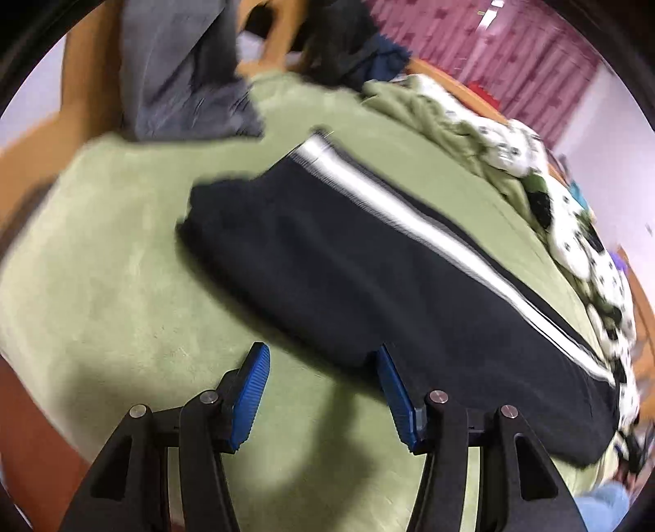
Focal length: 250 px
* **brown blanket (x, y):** not in this picture
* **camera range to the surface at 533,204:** 23 inches
